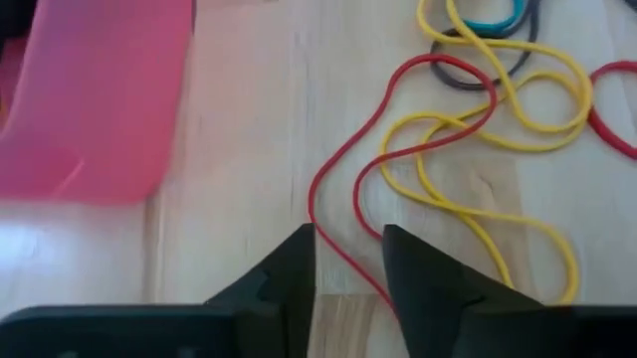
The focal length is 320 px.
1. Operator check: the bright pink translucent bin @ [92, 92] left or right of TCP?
Left.
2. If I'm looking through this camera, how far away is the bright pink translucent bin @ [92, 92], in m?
0.086 m.
